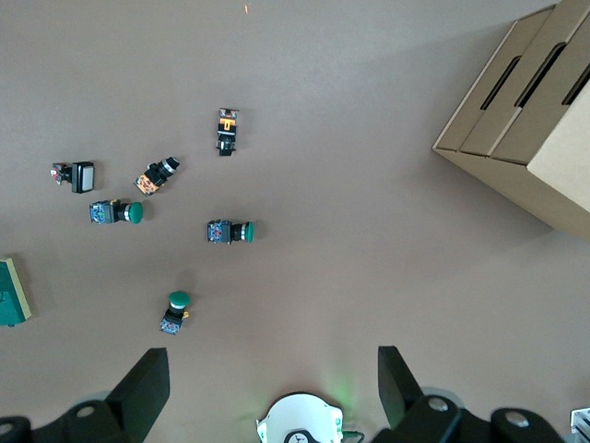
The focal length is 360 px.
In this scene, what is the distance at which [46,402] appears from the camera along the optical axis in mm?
736

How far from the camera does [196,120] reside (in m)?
0.596

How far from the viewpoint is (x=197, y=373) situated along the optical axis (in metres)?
0.736

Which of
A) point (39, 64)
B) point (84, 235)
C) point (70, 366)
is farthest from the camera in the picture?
point (70, 366)

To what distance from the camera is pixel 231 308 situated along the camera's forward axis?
0.698m

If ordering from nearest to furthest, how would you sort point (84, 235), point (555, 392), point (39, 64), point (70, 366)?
point (39, 64)
point (84, 235)
point (70, 366)
point (555, 392)

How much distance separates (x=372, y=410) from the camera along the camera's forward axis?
78.7 centimetres

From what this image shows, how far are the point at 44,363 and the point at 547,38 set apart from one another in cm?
102.0

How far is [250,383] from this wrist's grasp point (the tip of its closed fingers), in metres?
0.655

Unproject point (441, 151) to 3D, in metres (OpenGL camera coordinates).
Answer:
(0.247, 0.122, -0.611)

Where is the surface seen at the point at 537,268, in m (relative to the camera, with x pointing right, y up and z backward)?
(0.485, -0.091, -0.713)

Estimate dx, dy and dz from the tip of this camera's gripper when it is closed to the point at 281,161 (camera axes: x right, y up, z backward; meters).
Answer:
(-0.017, 0.166, -0.460)

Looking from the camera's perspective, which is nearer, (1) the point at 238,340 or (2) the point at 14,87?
(2) the point at 14,87

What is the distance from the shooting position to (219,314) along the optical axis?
700mm

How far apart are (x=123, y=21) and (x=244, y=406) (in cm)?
75.8

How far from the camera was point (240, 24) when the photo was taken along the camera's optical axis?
1.834ft

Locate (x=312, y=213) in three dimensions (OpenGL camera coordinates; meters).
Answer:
(0.027, 0.017, -0.653)

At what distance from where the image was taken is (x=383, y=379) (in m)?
0.139

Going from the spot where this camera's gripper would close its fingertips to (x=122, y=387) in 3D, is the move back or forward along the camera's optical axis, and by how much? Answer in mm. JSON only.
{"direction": "back", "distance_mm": 46}

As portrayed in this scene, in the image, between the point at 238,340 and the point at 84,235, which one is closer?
the point at 84,235

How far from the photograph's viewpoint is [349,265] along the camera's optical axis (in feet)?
2.252

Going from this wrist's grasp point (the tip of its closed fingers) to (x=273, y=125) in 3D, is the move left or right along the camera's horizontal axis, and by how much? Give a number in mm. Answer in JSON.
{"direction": "left", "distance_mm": 30}

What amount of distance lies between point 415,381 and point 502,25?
0.666 m

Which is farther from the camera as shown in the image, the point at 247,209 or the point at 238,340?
the point at 238,340

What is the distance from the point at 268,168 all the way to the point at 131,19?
312mm

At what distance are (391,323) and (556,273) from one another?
350 mm

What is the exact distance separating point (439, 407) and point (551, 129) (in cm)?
39.8
